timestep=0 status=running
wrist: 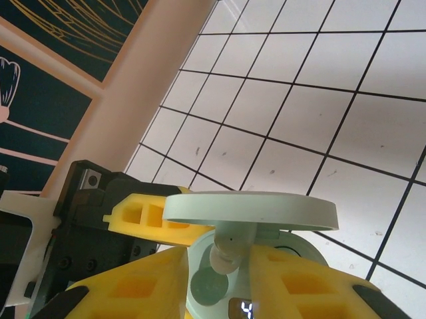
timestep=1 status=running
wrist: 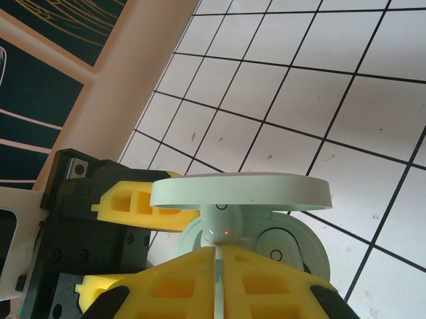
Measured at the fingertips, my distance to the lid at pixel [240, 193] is 1.2 inches.
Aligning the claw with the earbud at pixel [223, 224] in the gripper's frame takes 0.1 inches right and 0.4 inches up.
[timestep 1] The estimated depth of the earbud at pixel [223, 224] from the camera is 3.7 inches.
